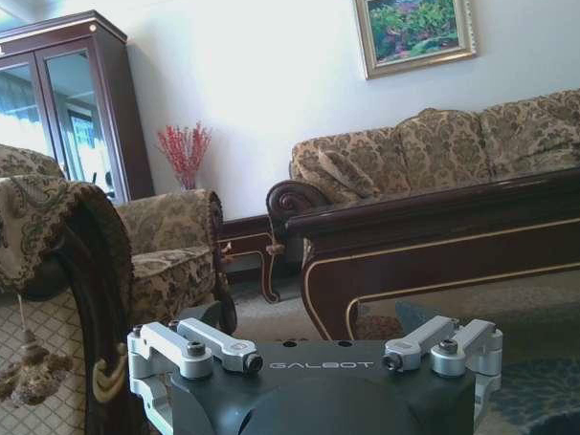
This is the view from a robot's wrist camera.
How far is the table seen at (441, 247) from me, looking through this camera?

786 mm.

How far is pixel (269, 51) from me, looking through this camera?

2837 mm.

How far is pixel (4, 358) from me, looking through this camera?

653 mm.

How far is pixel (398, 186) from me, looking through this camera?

2374 mm.

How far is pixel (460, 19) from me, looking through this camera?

2677 mm.

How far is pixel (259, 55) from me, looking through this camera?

2846 mm.

